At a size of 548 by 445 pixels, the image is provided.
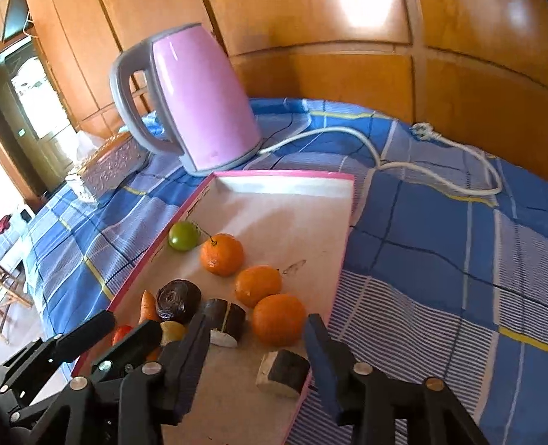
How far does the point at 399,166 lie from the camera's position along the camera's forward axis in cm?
28.9

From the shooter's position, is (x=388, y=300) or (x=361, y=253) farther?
(x=361, y=253)

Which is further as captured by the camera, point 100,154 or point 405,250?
point 100,154

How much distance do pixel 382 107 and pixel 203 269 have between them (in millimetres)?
395

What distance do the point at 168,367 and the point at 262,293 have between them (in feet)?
0.392

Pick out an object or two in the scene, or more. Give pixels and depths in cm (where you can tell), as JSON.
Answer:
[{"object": "pink-rimmed tray", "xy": [343, 228]}, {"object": "tomato", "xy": [122, 332]}, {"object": "green fruit", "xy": [183, 236], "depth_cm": 25.3}, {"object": "pink kettle", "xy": [196, 99], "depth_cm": 31.2}, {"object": "blue checked cloth", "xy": [469, 252], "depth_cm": 20.1}]

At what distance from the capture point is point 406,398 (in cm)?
6.0

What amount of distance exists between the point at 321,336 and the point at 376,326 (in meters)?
0.105

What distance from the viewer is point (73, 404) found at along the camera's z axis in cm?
4.3

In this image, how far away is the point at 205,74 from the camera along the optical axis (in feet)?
0.979

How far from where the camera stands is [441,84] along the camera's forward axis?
0.989 feet

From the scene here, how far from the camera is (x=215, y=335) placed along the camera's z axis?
16.5 cm

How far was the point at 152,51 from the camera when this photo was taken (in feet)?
0.844

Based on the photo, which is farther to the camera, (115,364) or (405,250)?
(405,250)

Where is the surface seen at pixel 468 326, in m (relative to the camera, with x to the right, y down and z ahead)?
(0.163, 0.079, 0.151)

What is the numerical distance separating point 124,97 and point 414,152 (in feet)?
1.323

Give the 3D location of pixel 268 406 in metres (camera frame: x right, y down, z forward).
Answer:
(-0.002, 0.123, 0.139)

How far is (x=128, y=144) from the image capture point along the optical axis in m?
0.474
